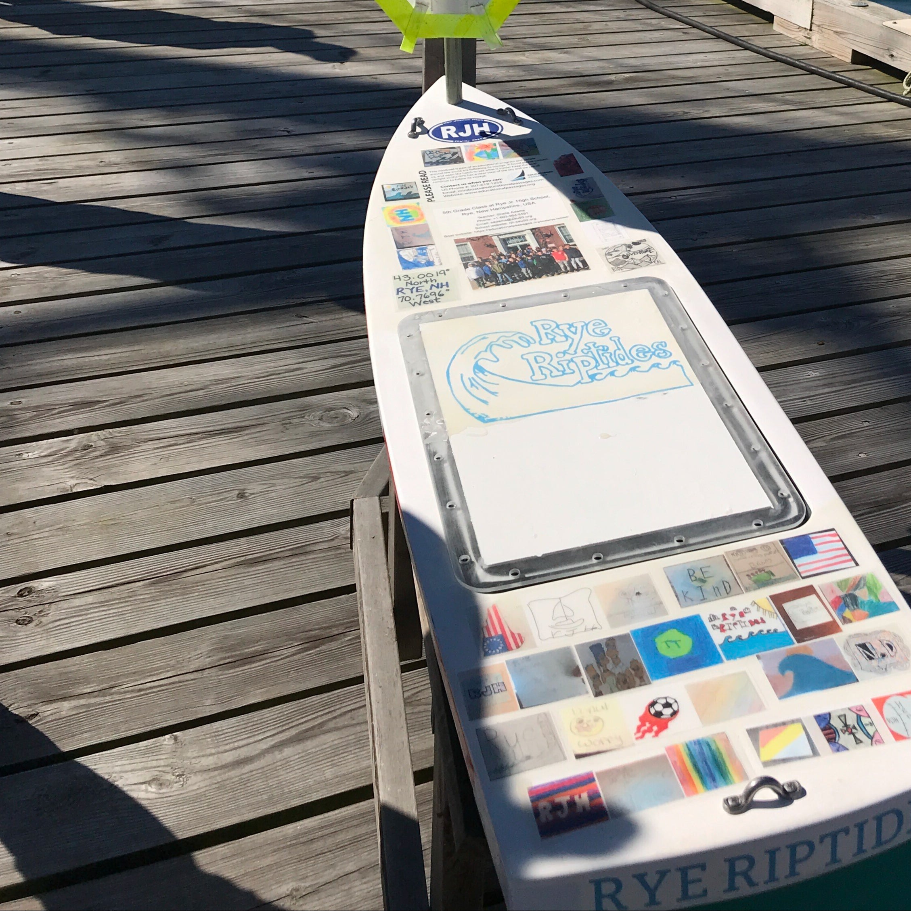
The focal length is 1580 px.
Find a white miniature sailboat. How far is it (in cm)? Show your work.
Position in the image: (637, 558)
Opposite edges: (406, 120), (826, 905)
Apparent size = sqrt((826 - 406)**2 + (905 - 120)**2) = 890 px
Physical size ~ 121.4 cm
Depth = focal length * physical size / apparent size = 1580 * 121.4 / 890 = 215.5 cm
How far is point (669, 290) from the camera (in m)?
2.554
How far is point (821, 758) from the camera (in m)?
1.997
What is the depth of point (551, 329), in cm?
246.1
